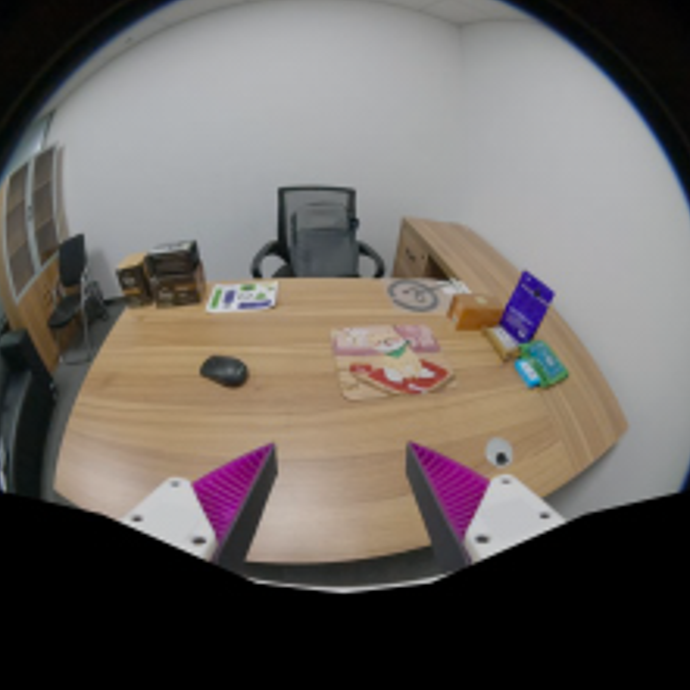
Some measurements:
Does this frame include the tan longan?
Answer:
no
Is the mouse farther from the camera than the spot at pixel column 295, row 569, or is it the other way around? Tell me briefly. (Use unknown if it's out of view.)
Answer:
The spot at pixel column 295, row 569 is deeper.
